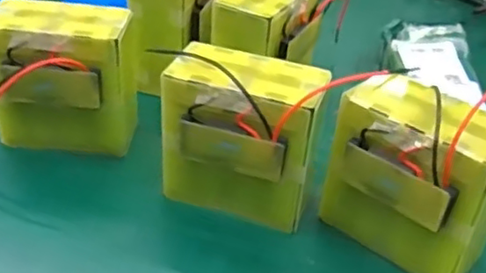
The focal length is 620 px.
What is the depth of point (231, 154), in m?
0.548
